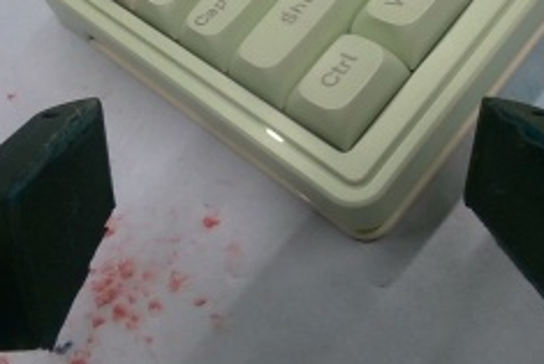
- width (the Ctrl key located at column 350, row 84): 22 millimeters
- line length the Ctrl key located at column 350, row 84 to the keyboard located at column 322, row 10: 21 millimeters
